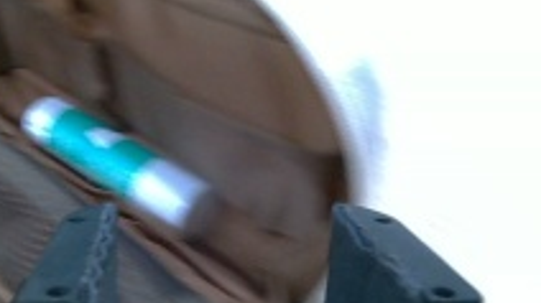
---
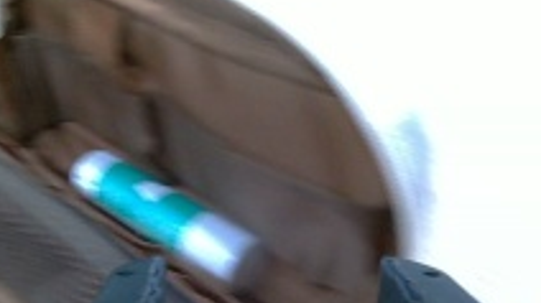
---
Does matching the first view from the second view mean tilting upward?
no
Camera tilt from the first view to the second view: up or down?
up
